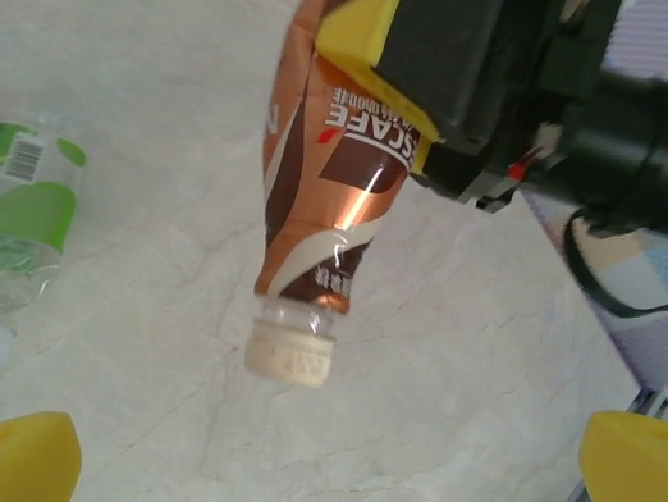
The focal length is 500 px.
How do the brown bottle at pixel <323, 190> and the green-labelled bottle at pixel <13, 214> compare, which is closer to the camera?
the brown bottle
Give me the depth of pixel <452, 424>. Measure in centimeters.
roughly 45.5 centimeters
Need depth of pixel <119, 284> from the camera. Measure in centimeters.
roughly 34.7 centimeters
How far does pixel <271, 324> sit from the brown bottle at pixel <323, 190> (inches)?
roughly 2.1 inches
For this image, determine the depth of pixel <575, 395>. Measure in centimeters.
roughly 56.9 centimeters
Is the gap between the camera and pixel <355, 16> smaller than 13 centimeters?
no
